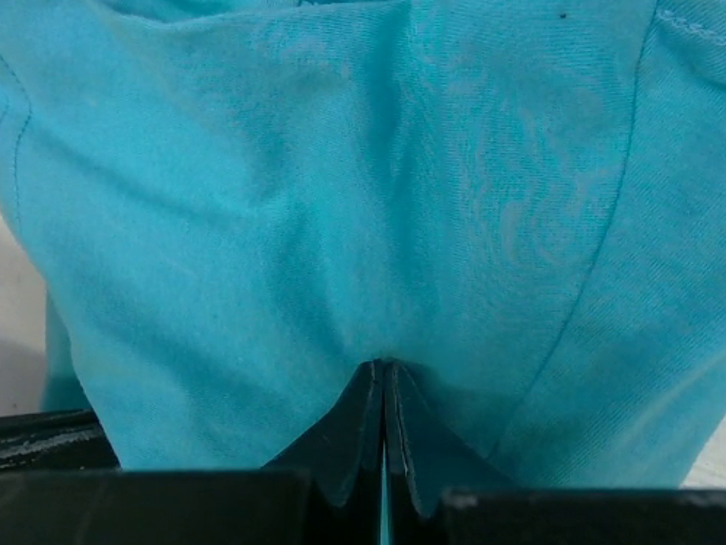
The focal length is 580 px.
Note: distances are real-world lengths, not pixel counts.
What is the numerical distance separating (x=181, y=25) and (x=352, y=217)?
53mm

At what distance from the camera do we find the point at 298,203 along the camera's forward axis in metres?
0.135

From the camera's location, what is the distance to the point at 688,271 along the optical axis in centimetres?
10.3

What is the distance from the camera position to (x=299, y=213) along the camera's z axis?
136 millimetres

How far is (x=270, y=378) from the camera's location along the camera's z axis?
0.471 feet

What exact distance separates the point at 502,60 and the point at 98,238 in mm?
106

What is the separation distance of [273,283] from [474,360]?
5.1 cm

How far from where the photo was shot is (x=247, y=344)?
0.468 feet

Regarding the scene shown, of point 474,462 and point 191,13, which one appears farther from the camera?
point 191,13

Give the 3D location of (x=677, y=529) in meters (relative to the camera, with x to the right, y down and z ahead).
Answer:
(0.018, 0.014, 0.030)

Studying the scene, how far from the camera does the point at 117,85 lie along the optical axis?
0.137m

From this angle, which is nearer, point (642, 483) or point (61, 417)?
point (642, 483)

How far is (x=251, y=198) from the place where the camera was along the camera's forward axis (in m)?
0.137

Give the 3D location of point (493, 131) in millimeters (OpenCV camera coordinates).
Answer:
(26, -28, 113)

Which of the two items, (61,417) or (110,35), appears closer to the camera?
(110,35)

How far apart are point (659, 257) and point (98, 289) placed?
0.132m

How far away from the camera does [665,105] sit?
0.339 feet

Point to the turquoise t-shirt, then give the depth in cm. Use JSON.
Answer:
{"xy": [350, 166], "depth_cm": 12.7}
